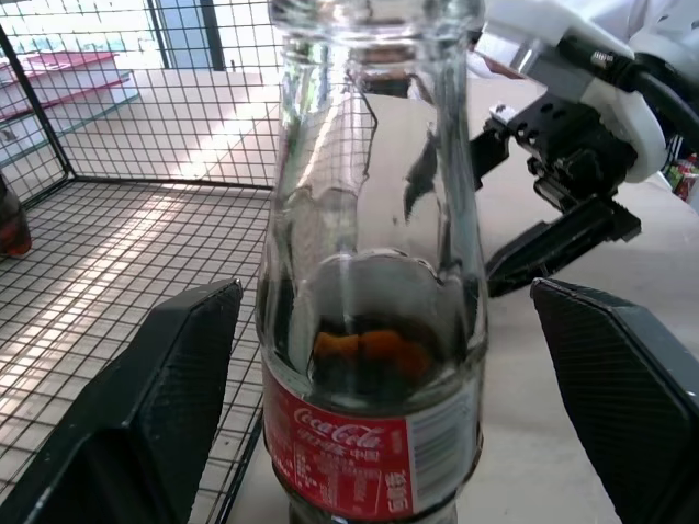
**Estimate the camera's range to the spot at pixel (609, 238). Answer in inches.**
That's 7.6 inches.

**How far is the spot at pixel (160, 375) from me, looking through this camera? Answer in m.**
That's 0.063 metres.

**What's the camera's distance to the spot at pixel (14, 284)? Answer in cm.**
It's 26.4 centimetres away.

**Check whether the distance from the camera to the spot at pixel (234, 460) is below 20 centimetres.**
Yep.

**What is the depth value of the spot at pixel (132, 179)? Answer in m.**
Somewhere near 0.371 metres.

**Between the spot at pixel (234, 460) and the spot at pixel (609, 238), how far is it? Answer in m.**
roughly 0.187 metres

